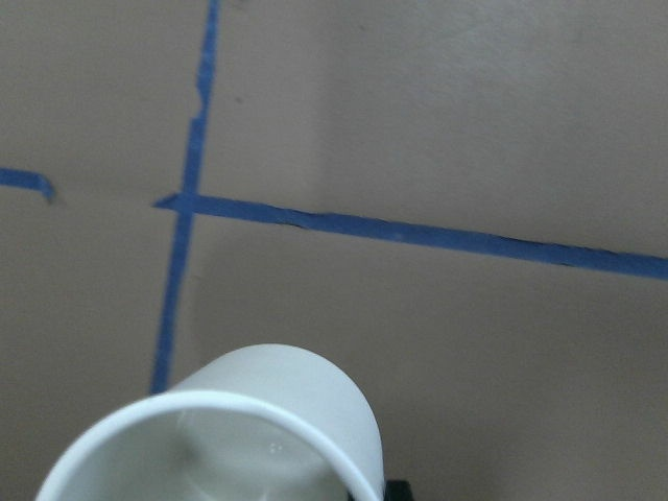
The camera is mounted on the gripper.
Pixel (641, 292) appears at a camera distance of 218 mm.
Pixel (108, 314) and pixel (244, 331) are 75 mm apart.
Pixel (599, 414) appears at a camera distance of 218 mm.
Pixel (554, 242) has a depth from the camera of 225 mm.
